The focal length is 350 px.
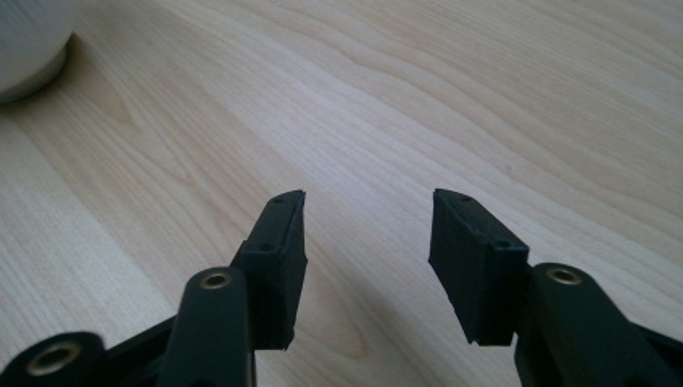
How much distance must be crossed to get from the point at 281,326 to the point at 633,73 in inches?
8.86

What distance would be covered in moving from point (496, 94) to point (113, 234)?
193mm

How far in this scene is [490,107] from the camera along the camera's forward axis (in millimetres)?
178

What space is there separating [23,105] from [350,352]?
20.4 cm

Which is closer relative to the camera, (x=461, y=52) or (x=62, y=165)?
(x=62, y=165)

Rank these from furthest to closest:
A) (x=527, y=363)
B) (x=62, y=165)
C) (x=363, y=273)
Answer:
(x=62, y=165) → (x=363, y=273) → (x=527, y=363)

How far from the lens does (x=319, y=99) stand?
181 millimetres

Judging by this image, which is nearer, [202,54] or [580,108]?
[580,108]

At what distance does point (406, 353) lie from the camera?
12.6 cm

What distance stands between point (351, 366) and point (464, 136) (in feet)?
0.377

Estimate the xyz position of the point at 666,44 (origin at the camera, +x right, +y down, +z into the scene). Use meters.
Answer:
(0.184, -0.084, 0.197)

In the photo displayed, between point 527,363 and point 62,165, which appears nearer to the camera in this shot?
point 527,363

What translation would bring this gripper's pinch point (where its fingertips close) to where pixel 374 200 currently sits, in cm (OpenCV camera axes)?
(0.6, -0.3, 4.2)

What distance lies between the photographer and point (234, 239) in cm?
14.7

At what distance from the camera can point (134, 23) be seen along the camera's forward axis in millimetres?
210

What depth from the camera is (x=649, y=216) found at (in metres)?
0.149

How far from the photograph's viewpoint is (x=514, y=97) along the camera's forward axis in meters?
0.181

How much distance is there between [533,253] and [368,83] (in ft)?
0.374

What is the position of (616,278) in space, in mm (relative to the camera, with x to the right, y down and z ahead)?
(109, 34, 138)

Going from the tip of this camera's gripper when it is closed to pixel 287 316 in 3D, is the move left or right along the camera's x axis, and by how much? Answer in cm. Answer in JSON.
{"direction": "left", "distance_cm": 2.0}

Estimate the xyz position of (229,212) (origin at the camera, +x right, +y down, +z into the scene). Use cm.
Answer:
(-4.8, 0.8, 15.2)

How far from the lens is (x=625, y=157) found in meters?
0.163

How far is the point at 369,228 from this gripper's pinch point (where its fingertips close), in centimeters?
3.7

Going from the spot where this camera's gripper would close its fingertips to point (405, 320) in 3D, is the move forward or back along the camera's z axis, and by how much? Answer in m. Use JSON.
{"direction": "forward", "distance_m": 0.019}

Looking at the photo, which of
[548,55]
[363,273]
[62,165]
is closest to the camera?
[363,273]

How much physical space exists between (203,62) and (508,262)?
0.187m

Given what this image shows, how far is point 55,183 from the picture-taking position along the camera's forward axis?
0.159 meters
